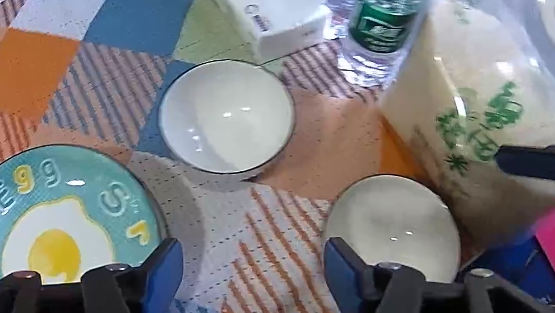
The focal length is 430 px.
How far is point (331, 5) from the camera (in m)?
0.446
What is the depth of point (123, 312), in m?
0.077
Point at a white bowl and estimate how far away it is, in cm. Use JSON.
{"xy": [226, 115], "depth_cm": 40.9}
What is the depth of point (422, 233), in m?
0.344
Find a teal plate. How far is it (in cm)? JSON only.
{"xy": [55, 210], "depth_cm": 35.1}
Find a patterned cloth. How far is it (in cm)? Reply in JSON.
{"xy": [74, 54], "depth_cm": 46.9}
